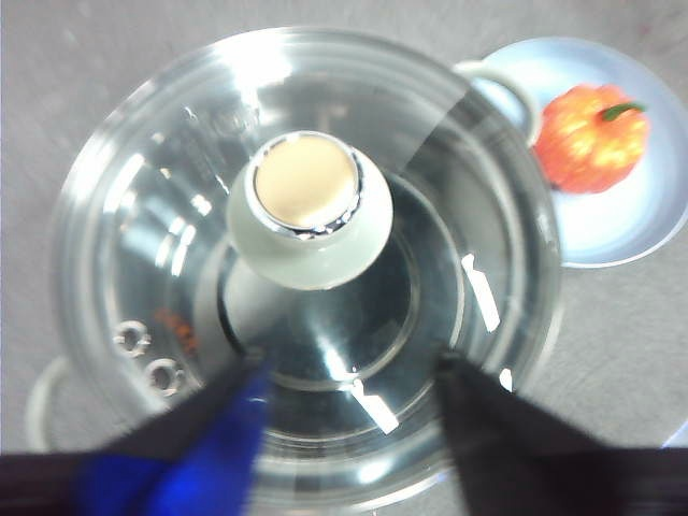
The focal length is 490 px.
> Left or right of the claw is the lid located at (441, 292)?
right
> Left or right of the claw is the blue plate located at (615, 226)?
right
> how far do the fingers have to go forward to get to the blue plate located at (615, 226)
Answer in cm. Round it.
25
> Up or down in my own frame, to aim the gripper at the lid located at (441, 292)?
down
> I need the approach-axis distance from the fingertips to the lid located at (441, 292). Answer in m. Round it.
0.15
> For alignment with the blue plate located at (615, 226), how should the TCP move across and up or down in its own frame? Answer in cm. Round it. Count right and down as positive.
20, 4
